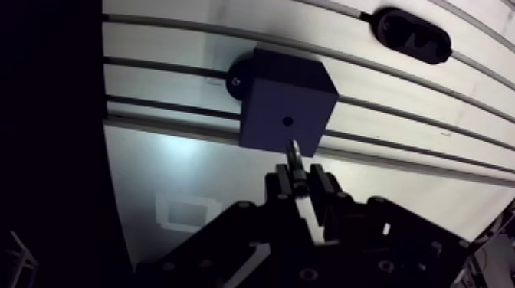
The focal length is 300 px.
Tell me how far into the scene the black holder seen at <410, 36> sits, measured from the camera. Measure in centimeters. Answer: 23.5 cm.
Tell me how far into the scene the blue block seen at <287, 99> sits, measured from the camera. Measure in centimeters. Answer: 24.7 cm.
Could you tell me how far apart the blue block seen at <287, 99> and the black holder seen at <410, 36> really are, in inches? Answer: 5.5 in.
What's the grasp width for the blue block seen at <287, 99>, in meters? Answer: 0.077 m.
